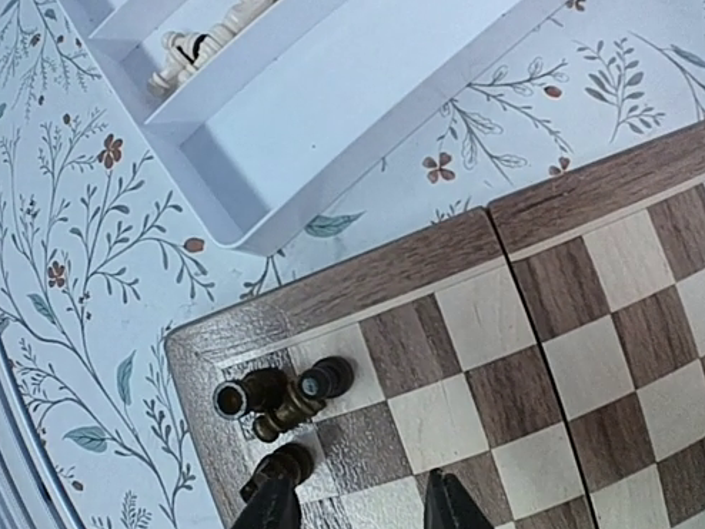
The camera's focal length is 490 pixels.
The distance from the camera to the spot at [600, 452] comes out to 153 millimeters.
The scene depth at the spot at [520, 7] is 174 millimeters.
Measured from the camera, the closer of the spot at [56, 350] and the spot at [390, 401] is the spot at [390, 401].
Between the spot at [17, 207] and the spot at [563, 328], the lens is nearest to the spot at [563, 328].
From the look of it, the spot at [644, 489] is 147 millimeters from the camera.
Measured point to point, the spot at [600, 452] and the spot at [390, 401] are 81 millimeters apart.
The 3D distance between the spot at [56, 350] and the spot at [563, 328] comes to 254 millimeters.
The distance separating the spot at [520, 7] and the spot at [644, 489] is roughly 197 millimeters.
